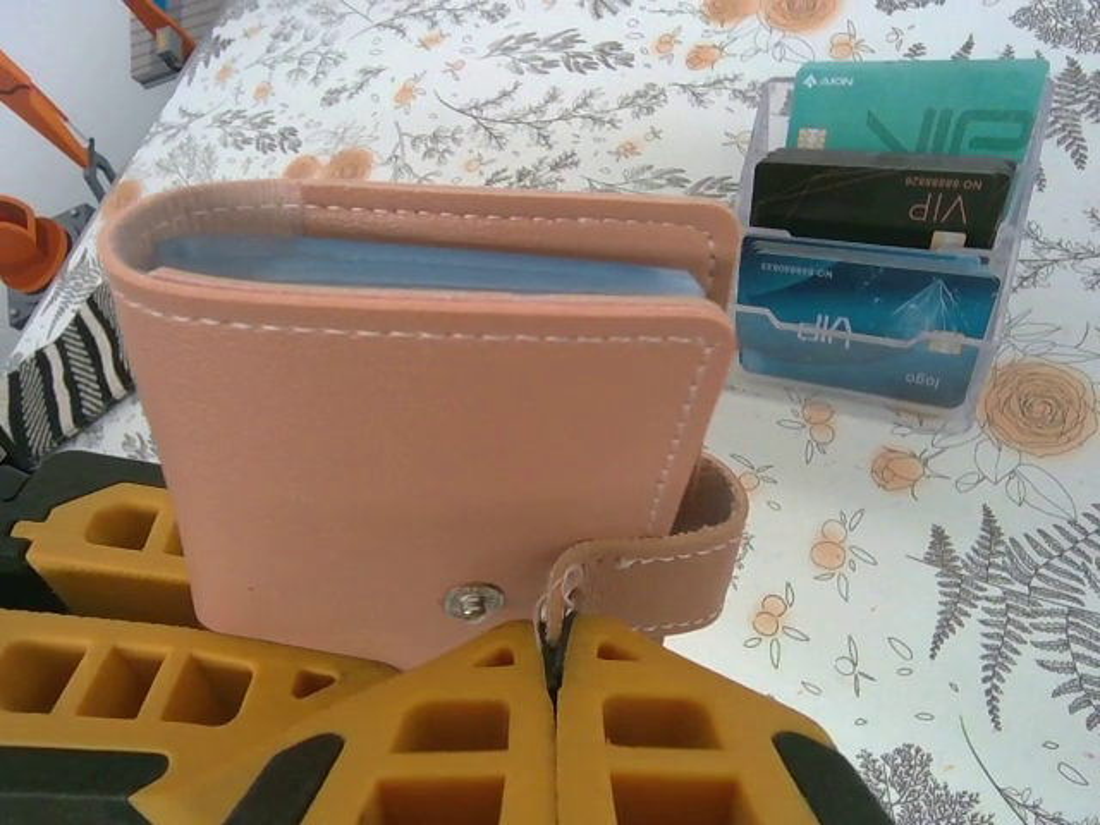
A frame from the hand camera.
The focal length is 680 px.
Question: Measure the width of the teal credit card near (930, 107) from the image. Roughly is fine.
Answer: About 3 centimetres across.

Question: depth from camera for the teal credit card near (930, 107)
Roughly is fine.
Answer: It's about 26 centimetres away.

